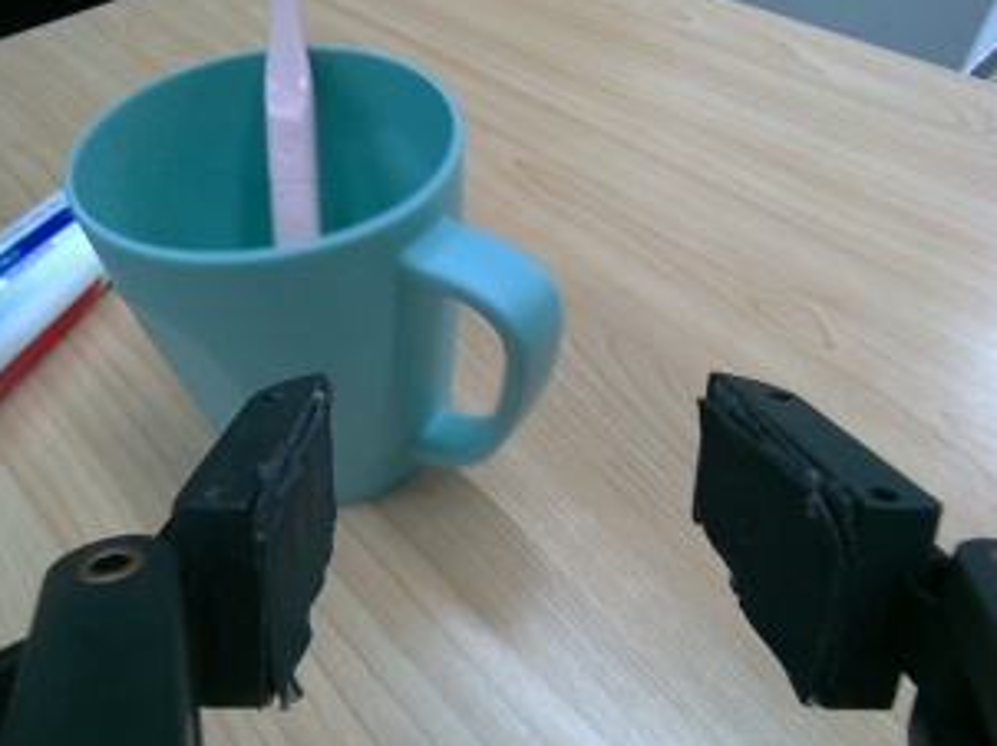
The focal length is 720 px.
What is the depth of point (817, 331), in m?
0.246
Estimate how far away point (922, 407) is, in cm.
22.3
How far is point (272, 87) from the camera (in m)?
0.178
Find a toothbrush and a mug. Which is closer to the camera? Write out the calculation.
Toothbrush: pixel (292, 160), depth ≈ 18.1 cm
Mug: pixel (259, 311), depth ≈ 14.0 cm
Compare the depths: 14.0 < 18.1
Closer to the camera: mug
